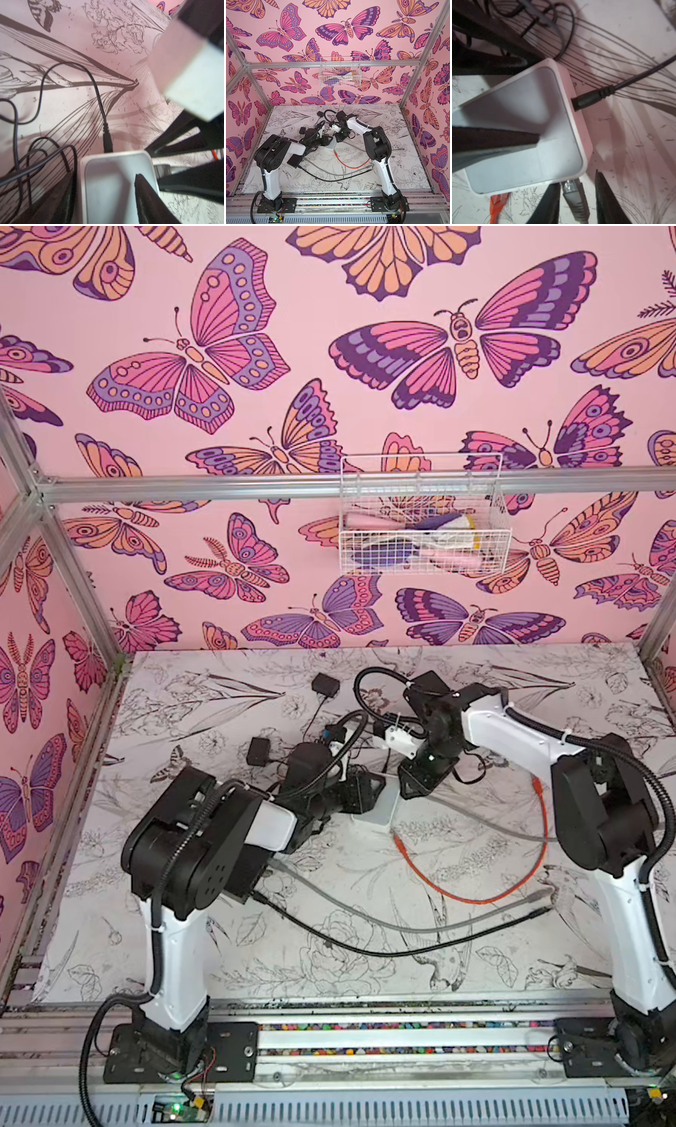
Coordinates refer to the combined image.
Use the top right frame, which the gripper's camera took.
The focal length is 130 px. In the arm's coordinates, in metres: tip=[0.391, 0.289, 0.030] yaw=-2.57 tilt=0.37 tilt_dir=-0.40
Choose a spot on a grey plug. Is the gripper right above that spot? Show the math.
Grey plug: pixel (576, 201)
Spot straight below the gripper: (575, 181)
Gap right in the picture ≈ 0.002 m
Gap up in the picture ≈ -0.007 m
Picture right, in the arm's axes = (cos(yaw), sin(yaw)) = (cos(-2.57), sin(-2.57)) = (-0.841, -0.541)
Picture up, in the arm's axes = (-sin(yaw), cos(yaw)) = (0.541, -0.841)
Move = gap right × picture right + gap up × picture up = 0.002 × (-0.841, -0.541) + (-0.007) × (0.541, -0.841) = (-0.005, 0.005) m
Target = tip + move = (0.391, 0.289) + (-0.005, 0.005) = (0.386, 0.294) m
Distance to move = √((-0.005)² + 0.005²) = 0.007 m
Lined up (within 0.02 m)? 0.007 < 0.02, so yes
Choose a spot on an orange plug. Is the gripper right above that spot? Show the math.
Orange plug: pixel (497, 201)
Spot straight below the gripper: (575, 181)
Gap right in the picture ≈ -0.084 m
Gap up in the picture ≈ -0.042 m
Picture right, in the arm's axes = (cos(yaw), sin(yaw)) = (cos(-2.57), sin(-2.57)) = (-0.841, -0.541)
Picture up, in the arm's axes = (-sin(yaw), cos(yaw)) = (0.541, -0.841)
Move = gap right × picture right + gap up × picture up = -0.084 × (-0.841, -0.541) + (-0.042) × (0.541, -0.841) = (0.048, 0.081) m
Target = tip + move = (0.391, 0.289) + (0.048, 0.081) = (0.439, 0.370) m
Distance to move = √(0.048² + 0.081²) = 0.094 m
Lined up (within 0.02 m)? 0.094 ≥ 0.02, so no
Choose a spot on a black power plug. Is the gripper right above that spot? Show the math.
Black power plug: pixel (587, 99)
Spot straight below the gripper: (575, 181)
Gap right in the picture ≈ 0.010 m
Gap up in the picture ≈ 0.058 m
Picture right, in the arm's axes = (cos(yaw), sin(yaw)) = (cos(-2.57), sin(-2.57)) = (-0.841, -0.541)
Picture up, in the arm's axes = (-sin(yaw), cos(yaw)) = (0.541, -0.841)
Move = gap right × picture right + gap up × picture up = 0.010 × (-0.841, -0.541) + 0.058 × (0.541, -0.841) = (0.023, -0.054) m
Target = tip + move = (0.391, 0.289) + (0.023, -0.054) = (0.414, 0.235) m
Distance to move = √(0.023² + (-0.054)²) = 0.059 m
Lined up (within 0.02 m)? 0.059 ≥ 0.02, so no
